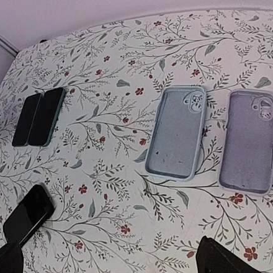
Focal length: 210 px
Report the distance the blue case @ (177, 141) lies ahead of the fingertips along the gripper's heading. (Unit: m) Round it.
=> 0.21 metres forward.
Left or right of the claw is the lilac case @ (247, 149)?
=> Right, no doubt.
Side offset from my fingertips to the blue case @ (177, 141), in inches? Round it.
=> 4 inches to the right, approximately.
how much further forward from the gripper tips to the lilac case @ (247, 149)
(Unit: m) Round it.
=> About 0.15 metres, forward only.
